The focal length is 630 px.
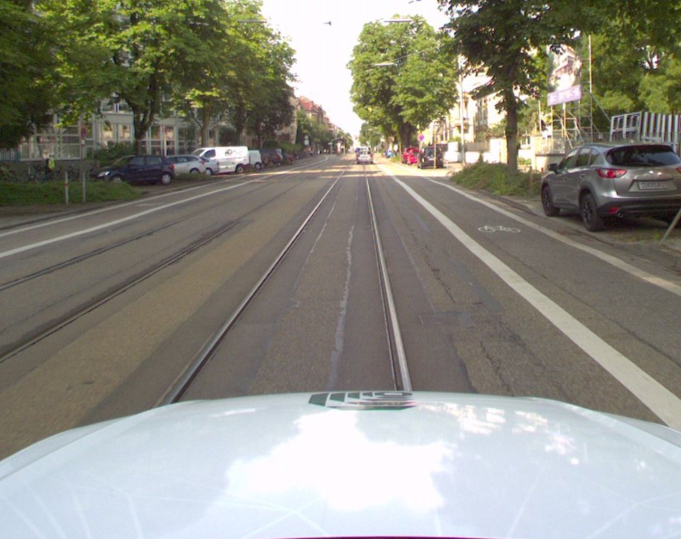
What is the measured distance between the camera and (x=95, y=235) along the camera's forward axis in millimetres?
13243

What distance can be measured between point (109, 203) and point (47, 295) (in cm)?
1540

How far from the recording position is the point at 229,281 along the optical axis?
7.91 metres

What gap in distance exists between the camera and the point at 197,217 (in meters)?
16.2

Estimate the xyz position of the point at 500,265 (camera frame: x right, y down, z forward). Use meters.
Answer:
(2.18, -0.08, 8.74)

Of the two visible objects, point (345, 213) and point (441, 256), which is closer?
point (441, 256)

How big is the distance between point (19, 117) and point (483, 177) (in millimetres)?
16777

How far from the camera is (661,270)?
28.3 ft

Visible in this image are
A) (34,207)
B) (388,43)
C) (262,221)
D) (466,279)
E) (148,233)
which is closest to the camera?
(466,279)

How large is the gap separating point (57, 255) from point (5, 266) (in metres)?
1.08

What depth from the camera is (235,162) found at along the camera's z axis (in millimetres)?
44649

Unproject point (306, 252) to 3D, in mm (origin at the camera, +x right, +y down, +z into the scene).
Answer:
(-532, -287, 10037)

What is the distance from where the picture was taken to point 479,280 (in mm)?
7687

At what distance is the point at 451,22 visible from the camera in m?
22.4

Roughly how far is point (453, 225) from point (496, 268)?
198 inches

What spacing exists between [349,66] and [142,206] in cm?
5155

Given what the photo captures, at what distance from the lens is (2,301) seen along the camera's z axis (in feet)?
23.6

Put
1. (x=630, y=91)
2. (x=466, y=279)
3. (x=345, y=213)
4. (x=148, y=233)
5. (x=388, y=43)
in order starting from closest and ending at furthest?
1. (x=466, y=279)
2. (x=148, y=233)
3. (x=345, y=213)
4. (x=630, y=91)
5. (x=388, y=43)

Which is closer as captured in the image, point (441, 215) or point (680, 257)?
point (680, 257)

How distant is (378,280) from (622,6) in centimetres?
1047

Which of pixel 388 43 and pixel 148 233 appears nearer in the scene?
pixel 148 233

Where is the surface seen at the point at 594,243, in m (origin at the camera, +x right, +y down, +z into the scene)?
(4.44, -0.46, 11.07)

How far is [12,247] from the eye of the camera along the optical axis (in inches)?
468
